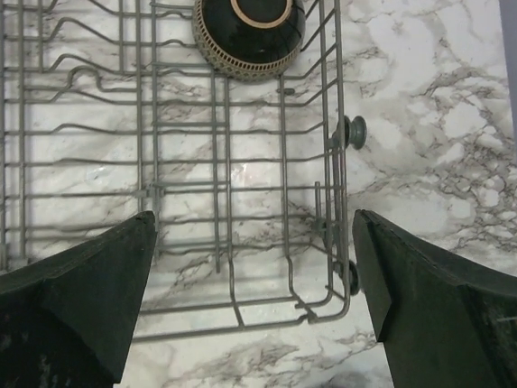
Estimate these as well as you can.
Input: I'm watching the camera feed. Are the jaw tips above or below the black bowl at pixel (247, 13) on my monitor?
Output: below
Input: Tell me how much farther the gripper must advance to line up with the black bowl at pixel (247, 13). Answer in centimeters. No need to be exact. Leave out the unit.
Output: 21
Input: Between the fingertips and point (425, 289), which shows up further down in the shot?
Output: point (425, 289)
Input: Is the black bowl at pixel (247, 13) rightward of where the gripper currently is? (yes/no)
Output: no
